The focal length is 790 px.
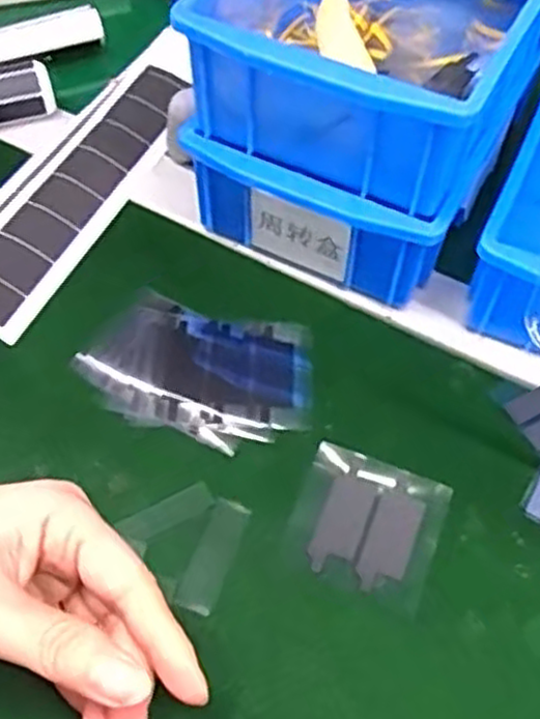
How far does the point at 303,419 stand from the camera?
1.213ft

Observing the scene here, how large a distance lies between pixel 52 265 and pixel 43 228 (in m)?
0.022

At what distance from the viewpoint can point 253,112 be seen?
36.3cm

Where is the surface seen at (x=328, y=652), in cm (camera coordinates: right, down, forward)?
(2.3, 11.7, 31.1)

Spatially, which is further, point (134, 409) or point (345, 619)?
point (134, 409)

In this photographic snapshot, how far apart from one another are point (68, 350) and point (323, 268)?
0.446 feet

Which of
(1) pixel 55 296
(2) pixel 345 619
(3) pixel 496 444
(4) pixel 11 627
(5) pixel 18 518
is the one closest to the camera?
(4) pixel 11 627

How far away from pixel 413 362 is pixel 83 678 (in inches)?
8.78

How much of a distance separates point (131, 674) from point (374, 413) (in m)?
0.181

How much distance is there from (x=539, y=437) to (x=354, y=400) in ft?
0.282

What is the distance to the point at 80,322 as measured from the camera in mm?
402

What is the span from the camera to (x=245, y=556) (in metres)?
0.332

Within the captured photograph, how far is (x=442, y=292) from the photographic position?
414 millimetres

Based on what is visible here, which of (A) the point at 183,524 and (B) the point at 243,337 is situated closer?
(A) the point at 183,524

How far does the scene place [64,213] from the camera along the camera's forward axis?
16.75 inches

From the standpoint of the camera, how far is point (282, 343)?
0.400 metres

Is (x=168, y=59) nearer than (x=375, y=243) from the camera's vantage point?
No

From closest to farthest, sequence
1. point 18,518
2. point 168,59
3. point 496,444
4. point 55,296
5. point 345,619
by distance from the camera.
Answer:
point 18,518 < point 345,619 < point 496,444 < point 55,296 < point 168,59

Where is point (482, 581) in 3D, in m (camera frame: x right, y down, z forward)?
(0.088, 0.093, 0.330)

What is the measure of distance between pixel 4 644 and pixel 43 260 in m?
0.228

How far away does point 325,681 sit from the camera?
304 millimetres

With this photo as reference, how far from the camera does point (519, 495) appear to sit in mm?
351

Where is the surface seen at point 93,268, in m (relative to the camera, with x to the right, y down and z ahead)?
(-0.097, -0.049, 0.430)
